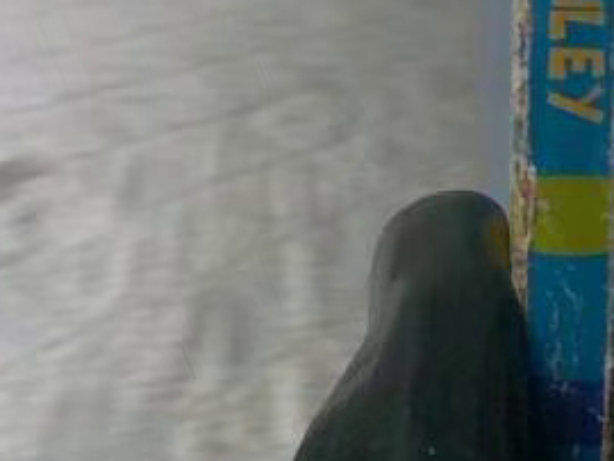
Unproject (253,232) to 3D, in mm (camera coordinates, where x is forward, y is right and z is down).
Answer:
(744, -38, 2)

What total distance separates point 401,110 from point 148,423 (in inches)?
18.51

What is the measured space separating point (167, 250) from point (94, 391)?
0.149m

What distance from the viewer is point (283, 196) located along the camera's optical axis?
2.596 ft

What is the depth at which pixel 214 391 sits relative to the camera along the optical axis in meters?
0.599

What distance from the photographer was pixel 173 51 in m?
0.994

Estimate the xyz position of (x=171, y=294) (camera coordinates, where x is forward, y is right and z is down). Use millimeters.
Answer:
(673, -90, 44)

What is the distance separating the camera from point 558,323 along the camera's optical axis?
0.071m

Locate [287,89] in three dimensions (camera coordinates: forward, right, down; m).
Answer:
(0.949, -0.016, -0.142)

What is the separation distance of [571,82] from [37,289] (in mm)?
631

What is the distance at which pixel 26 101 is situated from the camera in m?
0.883

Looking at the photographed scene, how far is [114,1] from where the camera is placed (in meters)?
1.085

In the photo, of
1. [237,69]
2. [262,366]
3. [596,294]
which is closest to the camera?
[596,294]

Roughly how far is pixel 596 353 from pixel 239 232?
0.677 meters

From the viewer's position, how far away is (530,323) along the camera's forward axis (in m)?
0.072

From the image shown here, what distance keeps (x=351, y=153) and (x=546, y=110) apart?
0.791 meters

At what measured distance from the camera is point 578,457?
0.229 ft

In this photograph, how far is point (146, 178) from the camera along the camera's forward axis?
79.2 centimetres

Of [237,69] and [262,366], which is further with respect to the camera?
[237,69]

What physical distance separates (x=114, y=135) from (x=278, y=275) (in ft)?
0.778

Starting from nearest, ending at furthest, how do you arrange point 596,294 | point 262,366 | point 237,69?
1. point 596,294
2. point 262,366
3. point 237,69
